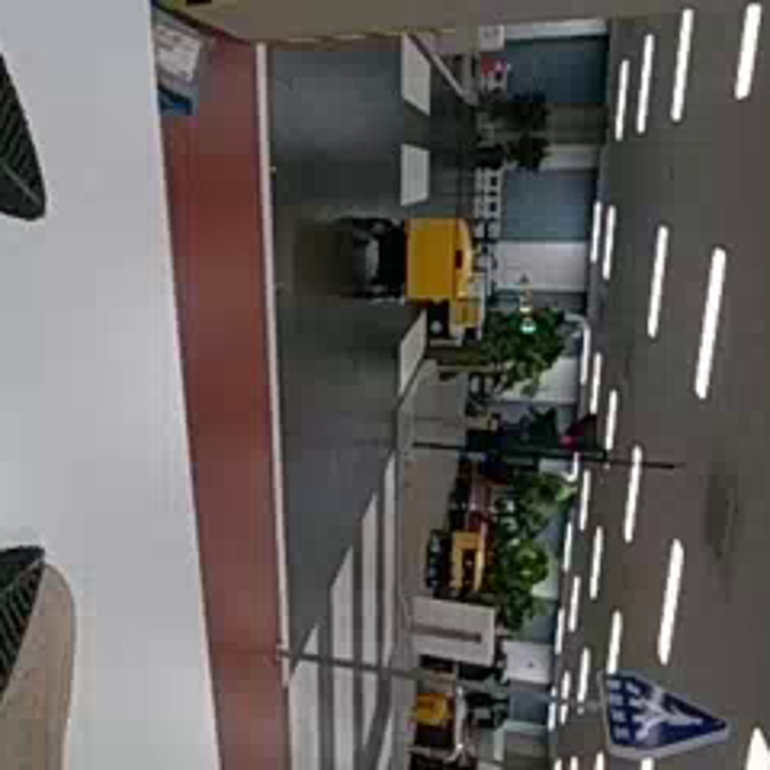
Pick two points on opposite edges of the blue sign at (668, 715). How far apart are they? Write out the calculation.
True span: about 42.6 cm
Edges: (604, 715), (710, 715)
Apparent span = 710 - 604 = 106 px
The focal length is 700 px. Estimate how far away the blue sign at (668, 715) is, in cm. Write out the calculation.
Distance = focal length * true span / apparent span = 700 * 42.6 / 106 = 281.3 cm
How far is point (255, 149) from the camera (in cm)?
300.4
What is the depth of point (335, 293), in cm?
444.1
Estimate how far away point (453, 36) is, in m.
7.62
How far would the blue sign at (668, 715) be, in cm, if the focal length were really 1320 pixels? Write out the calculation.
Distance = focal length * true span / apparent span = 1320 * 42.6 / 106 = 530.5 cm
